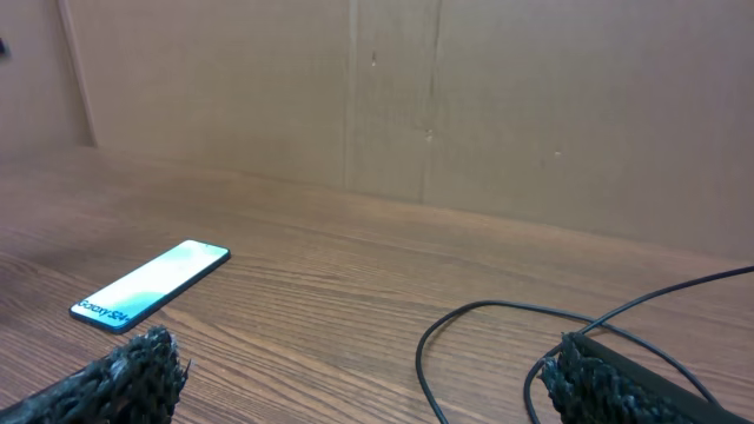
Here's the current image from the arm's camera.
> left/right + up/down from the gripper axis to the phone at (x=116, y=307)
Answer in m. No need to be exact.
left by 0.26 m; down by 0.18 m
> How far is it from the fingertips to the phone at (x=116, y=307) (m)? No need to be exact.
0.40 m
